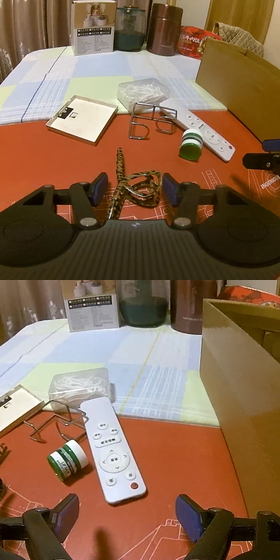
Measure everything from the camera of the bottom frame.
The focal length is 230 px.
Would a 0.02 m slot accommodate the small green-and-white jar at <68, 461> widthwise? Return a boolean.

False

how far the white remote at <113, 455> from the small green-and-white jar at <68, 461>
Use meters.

0.046

